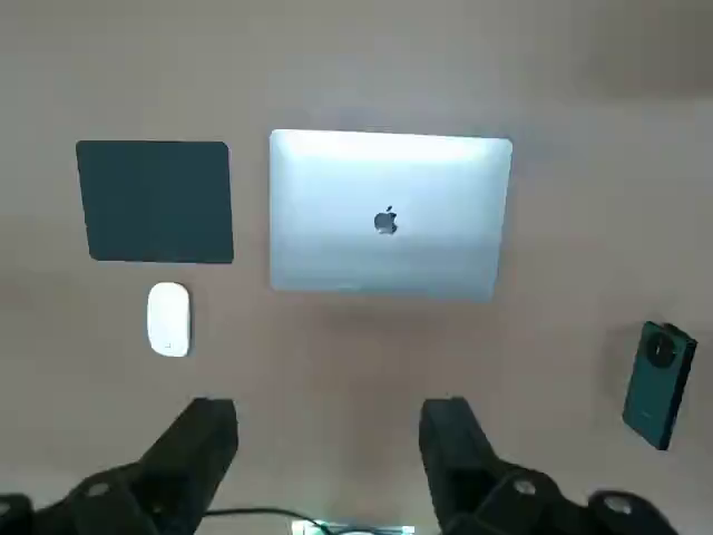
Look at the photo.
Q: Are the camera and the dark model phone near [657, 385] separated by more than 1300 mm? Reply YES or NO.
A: NO
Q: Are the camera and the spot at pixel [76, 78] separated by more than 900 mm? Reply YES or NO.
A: NO
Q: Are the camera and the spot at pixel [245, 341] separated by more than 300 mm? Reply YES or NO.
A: YES
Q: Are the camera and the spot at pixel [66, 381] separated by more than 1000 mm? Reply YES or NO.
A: NO
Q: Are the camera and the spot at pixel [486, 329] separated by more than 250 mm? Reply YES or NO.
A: YES
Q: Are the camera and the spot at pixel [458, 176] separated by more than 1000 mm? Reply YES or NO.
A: NO
